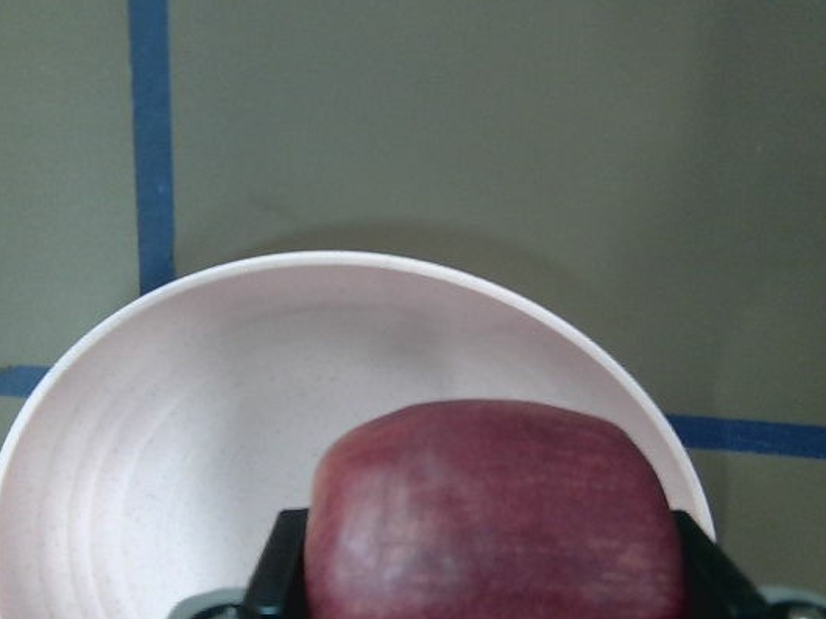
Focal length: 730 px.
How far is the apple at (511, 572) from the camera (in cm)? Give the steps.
Physical size ≈ 6.5 cm
Opposite edges: (304, 572), (681, 572)
Size in the image = 681 − 304 = 377 px
Distance = focal length × physical size / size in the image = 730 × 6.5 / 377 = 12.6 cm
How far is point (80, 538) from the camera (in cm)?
21.3
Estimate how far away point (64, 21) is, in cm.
18.2
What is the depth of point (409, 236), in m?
0.195
